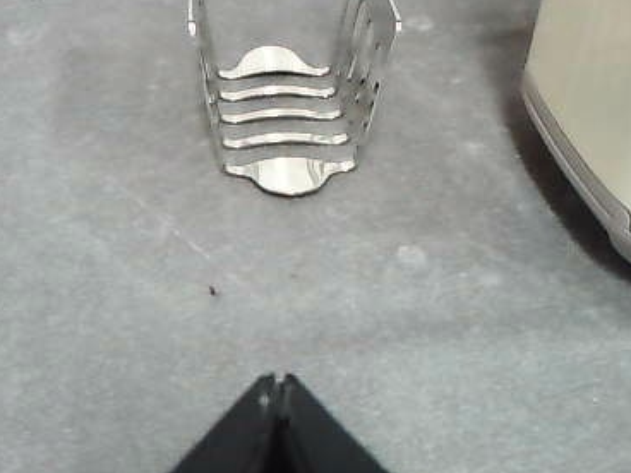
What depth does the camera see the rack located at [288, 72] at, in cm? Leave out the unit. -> 37.2
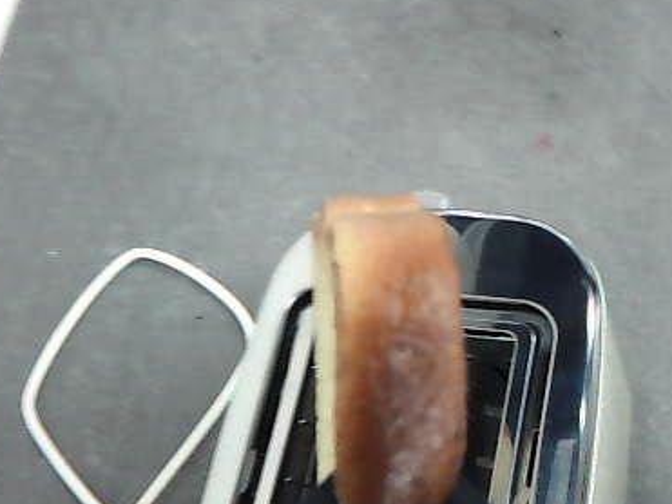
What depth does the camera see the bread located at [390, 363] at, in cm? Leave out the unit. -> 9.8
